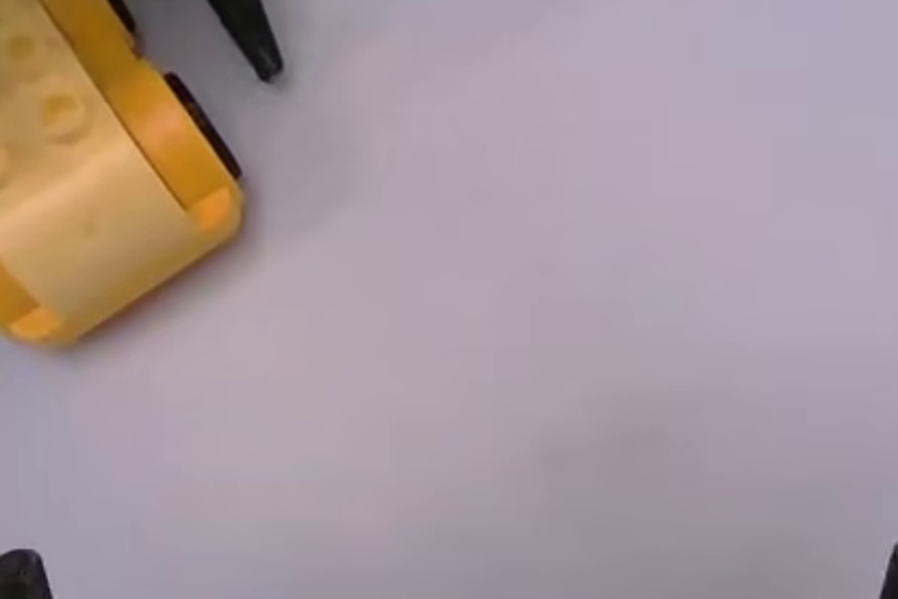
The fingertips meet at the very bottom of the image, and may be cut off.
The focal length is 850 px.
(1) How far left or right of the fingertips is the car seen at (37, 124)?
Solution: Left by 8 cm.
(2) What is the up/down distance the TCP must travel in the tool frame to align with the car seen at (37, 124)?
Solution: Up by 3 cm.
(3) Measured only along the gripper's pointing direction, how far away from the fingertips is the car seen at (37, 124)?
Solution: 8 cm.
